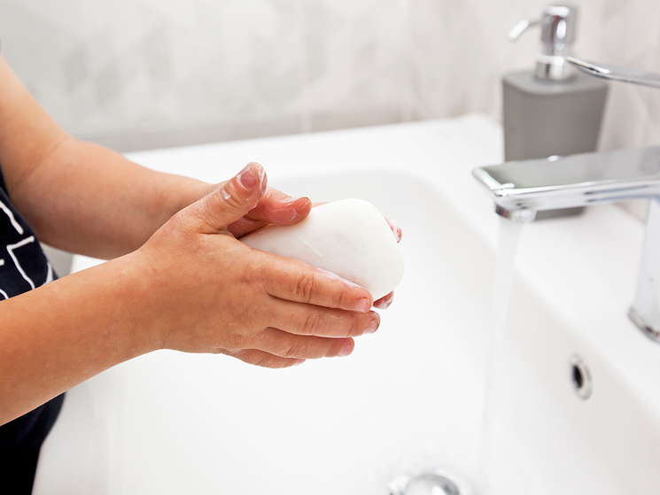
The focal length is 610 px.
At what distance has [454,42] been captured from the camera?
894 mm

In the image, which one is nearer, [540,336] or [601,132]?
[540,336]

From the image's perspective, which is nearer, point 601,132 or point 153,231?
point 153,231

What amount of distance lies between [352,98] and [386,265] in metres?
0.75

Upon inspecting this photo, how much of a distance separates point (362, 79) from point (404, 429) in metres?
0.70

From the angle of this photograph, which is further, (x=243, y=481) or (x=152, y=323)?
(x=243, y=481)

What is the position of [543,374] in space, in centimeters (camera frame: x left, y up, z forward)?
(-17, -10, 49)

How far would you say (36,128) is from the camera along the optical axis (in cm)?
50

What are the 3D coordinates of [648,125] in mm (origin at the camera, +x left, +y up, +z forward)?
(-279, 107, 538)

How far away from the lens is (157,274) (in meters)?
0.31

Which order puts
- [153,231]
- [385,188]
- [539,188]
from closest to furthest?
1. [539,188]
2. [153,231]
3. [385,188]

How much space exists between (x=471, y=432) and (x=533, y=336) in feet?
0.31

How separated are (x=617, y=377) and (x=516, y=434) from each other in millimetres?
108

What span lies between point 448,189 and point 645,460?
0.34m

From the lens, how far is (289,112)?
3.43 feet

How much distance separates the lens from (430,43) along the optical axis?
97cm

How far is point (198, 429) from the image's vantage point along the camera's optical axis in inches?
19.0

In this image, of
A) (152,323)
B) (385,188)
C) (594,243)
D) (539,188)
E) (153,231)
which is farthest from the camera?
(385,188)

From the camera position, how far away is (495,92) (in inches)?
31.6

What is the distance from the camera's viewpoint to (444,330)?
0.59m

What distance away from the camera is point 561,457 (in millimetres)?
461

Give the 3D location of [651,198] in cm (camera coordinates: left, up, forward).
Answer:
(-21, 3, 41)

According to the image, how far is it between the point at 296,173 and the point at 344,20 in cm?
40
